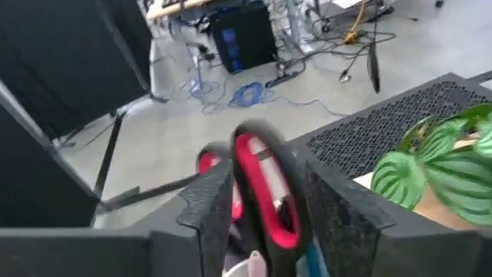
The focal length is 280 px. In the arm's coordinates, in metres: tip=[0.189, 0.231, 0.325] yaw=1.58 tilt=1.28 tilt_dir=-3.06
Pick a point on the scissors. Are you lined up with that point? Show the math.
Scissors: at (271, 230)
Spot straight below the gripper: (290, 239)
Offset right in the picture ~ -0.009 m
Offset up in the picture ~ 0.004 m
Picture right, in the arm's axes = (cos(yaw), sin(yaw)) = (cos(1.58), sin(1.58)) = (-0.009, 1.000)
Picture up, in the arm's axes = (-sin(yaw), cos(yaw)) = (-1.000, -0.009)
Move = offset right * picture right + offset up * picture up = -0.009 * (-0.009, 1.000) + 0.004 * (-1.000, -0.009) = (-0.004, -0.009) m
New position = tip + move = (0.189, 0.231) + (-0.004, -0.009) = (0.185, 0.222) m
Length of the move = sqrt((-0.004)**2 + (-0.009)**2) = 0.010 m
Lined up (within 0.02 m)? 0.010 < 0.02, so yes
